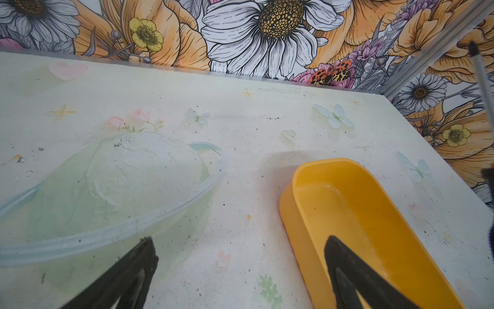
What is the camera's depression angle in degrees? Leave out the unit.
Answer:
51
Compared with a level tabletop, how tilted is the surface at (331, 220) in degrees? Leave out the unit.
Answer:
1
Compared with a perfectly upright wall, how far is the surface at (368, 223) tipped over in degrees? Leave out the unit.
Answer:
8
